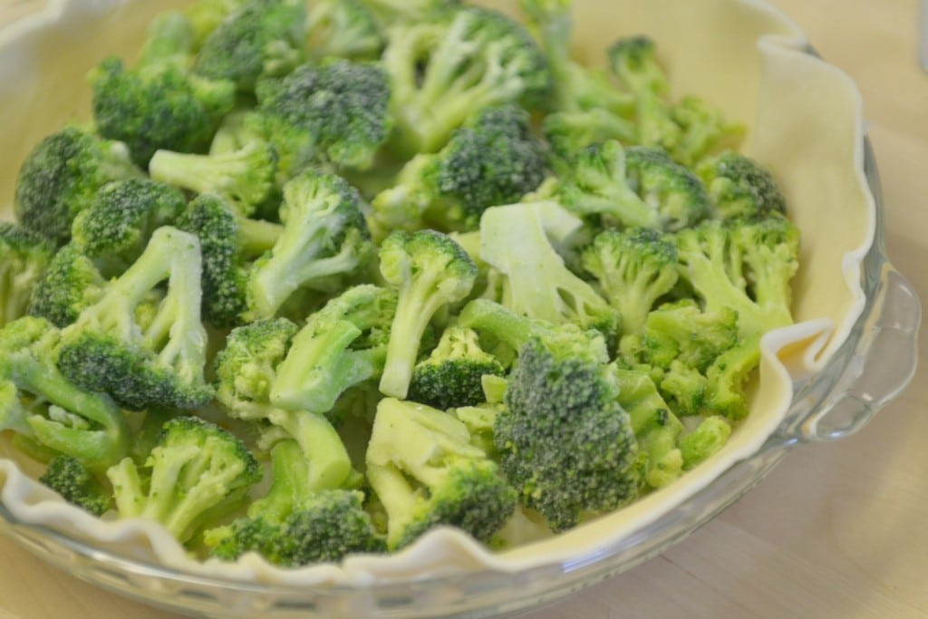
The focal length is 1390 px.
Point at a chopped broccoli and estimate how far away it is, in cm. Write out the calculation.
Position in the image: (144, 331)
Opposite edges: (116, 399), (185, 232)
Size in the image = √((185 - 116)² + (399 - 232)²) = 181 px
Real size ≈ 4.7 cm
Depth = focal length · real size / size in the image = 1390 · 4.7 / 181 = 36.1 cm
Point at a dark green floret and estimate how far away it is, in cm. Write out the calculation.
Position in the image: (159, 95)
Opposite edges: (117, 139), (193, 33)
Size in the image = √((193 - 117)² + (139 - 33)²) = 130 px
Real size ≈ 3.9 cm
Depth = focal length · real size / size in the image = 1390 · 3.9 / 130 = 41.7 cm
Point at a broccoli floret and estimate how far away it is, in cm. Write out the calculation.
Position in the image: (566, 434)
Opposite edges: (540, 338), (584, 516)
Size in the image = √((584 - 540)² + (516 - 338)²) = 183 px
Real size ≈ 4.4 cm
Depth = focal length · real size / size in the image = 1390 · 4.4 / 183 = 33.4 cm
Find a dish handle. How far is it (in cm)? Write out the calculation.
Position in the image: (862, 371)
Opposite edges: (787, 445), (916, 296)
Size in the image = √((916 - 787)² + (445 - 296)²) = 197 px
Real size ≈ 4.8 cm
Depth = focal length · real size / size in the image = 1390 · 4.8 / 197 = 33.9 cm
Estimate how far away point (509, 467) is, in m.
0.34
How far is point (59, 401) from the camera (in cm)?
35.3
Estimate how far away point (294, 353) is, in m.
0.35
